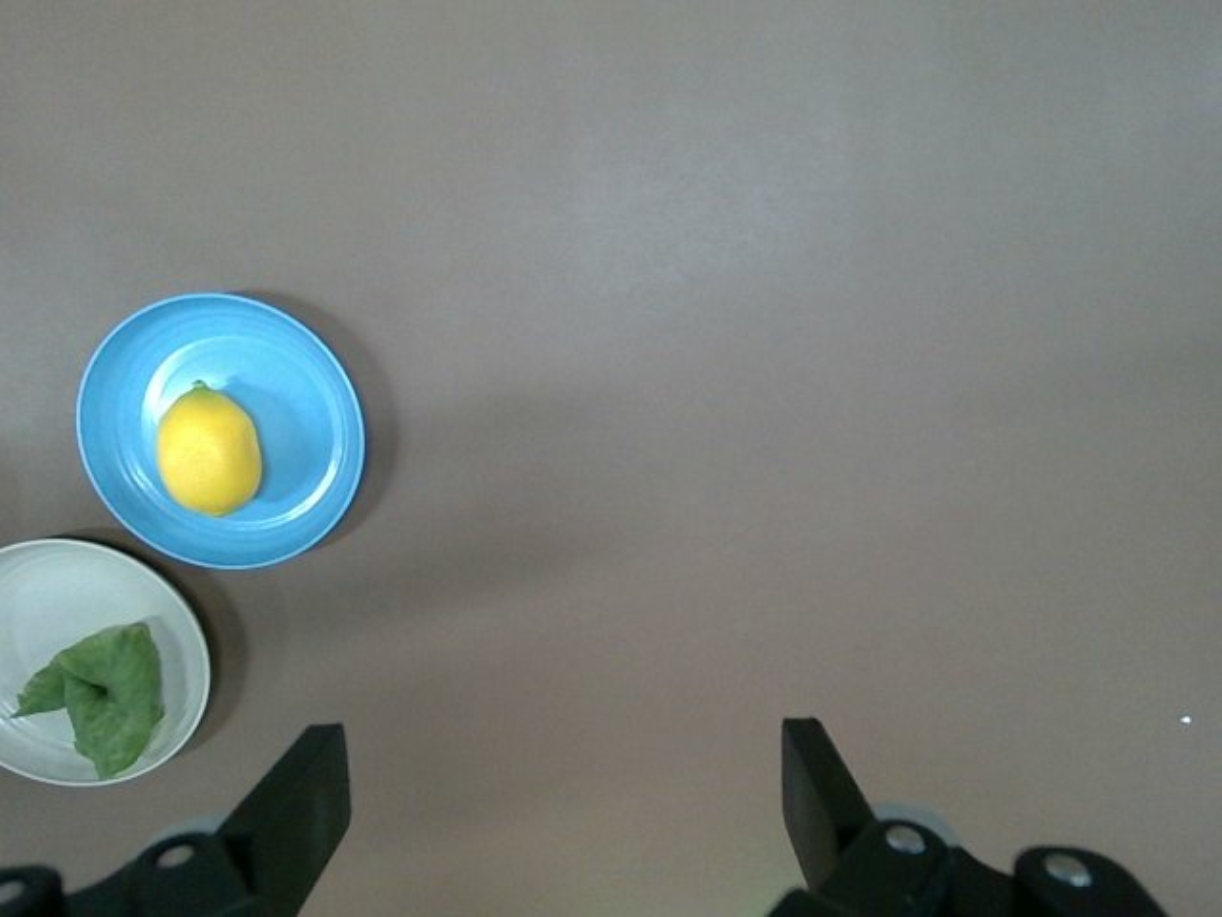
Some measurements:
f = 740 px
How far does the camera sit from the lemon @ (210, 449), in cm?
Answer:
I'd say 48.1 cm.
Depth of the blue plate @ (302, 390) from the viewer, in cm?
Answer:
The blue plate @ (302, 390) sits about 53.3 cm away.
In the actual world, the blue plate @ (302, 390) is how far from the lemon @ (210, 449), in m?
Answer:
About 0.078 m apart.
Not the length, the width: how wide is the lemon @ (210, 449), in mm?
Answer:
About 76 mm.
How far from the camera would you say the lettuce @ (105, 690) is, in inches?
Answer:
Its depth is about 21.7 in.
